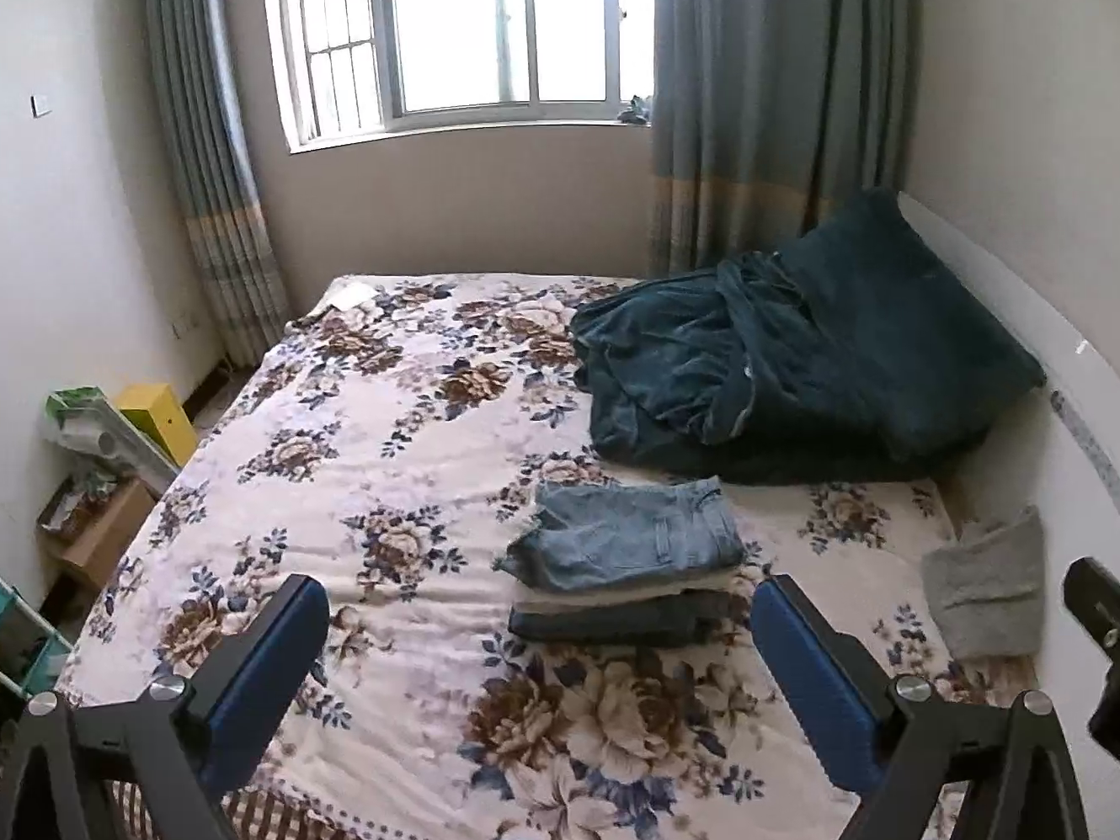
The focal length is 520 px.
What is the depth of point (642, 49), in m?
1.51
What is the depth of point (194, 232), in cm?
186.9
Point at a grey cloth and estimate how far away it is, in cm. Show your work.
Location: (596, 536)
Edges: (515, 539), (737, 532)
Span in the image = √((737 − 515)² + (539 − 532)²) = 222 px
Actual span ≈ 32.0 cm
Distance = focal length × actual span ÷ span in the image = 520 × 32.0 ÷ 222 = 75.0 cm
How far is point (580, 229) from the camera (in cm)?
186.5
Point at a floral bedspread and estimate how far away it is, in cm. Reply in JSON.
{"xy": [460, 783], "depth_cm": 60.8}
